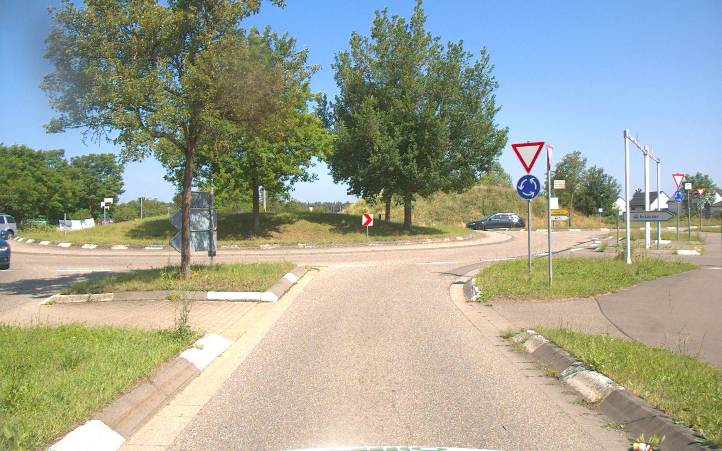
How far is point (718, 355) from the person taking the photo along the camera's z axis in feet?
24.5

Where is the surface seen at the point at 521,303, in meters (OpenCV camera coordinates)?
(2.87, 1.45, 11.32)

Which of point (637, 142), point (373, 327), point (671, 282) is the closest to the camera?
point (373, 327)

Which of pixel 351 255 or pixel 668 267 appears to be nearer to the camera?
pixel 668 267

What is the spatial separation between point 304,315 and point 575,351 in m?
4.56

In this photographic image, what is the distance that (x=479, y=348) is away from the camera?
7347 millimetres

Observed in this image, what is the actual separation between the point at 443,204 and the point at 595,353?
5811 centimetres

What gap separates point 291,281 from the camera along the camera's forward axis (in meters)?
14.0

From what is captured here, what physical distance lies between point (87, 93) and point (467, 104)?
73.1ft

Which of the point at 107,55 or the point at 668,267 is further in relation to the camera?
the point at 668,267

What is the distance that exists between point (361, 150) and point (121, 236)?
12019 millimetres

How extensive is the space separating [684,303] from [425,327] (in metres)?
5.80

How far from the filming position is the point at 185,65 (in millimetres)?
10961

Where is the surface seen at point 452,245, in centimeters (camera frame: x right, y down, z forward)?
(370, 100, 2635)

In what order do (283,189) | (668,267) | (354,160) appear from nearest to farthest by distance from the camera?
(668,267) → (283,189) → (354,160)

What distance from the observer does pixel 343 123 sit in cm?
2935

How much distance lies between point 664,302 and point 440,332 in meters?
5.61

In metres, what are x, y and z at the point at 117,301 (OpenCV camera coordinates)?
(-4.48, 1.37, 10.92)

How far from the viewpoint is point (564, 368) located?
6281 mm

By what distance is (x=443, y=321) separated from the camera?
939cm

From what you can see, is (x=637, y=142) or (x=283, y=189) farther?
(x=283, y=189)

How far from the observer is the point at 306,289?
1302 cm

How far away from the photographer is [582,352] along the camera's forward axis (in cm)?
632
